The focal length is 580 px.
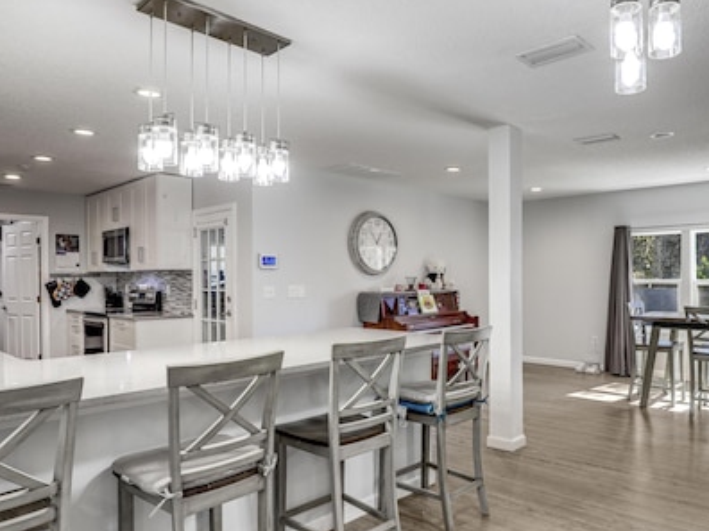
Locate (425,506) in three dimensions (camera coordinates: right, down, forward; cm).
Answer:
(40, 136, 323)

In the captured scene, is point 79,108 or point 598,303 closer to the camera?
point 79,108

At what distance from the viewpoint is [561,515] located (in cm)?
303

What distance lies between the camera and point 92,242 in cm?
757

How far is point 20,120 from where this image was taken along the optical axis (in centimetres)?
414

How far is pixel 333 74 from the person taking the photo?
3.15 metres

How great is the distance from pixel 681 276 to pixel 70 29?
22.2ft

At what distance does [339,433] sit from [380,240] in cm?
452

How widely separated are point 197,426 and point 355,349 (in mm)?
743

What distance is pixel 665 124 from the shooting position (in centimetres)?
402

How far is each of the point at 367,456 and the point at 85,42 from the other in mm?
2477

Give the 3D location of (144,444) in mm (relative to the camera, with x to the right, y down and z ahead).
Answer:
(-809, 696, 2319)

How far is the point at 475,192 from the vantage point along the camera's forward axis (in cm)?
751

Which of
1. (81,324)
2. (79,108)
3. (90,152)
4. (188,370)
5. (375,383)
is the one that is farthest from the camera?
(81,324)

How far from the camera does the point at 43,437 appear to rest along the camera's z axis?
204 centimetres

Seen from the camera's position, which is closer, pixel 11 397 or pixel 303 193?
pixel 11 397

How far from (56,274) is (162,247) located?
2177 millimetres

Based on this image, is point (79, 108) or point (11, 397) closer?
point (11, 397)

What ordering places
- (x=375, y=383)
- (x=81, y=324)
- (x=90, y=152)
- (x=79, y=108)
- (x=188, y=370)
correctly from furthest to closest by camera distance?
1. (x=81, y=324)
2. (x=90, y=152)
3. (x=79, y=108)
4. (x=375, y=383)
5. (x=188, y=370)

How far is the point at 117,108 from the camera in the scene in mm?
3806

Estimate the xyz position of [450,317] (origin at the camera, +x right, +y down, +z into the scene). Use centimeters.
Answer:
(113, 61, 671)

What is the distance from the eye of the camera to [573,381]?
675 cm

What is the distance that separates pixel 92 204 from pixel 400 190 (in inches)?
152
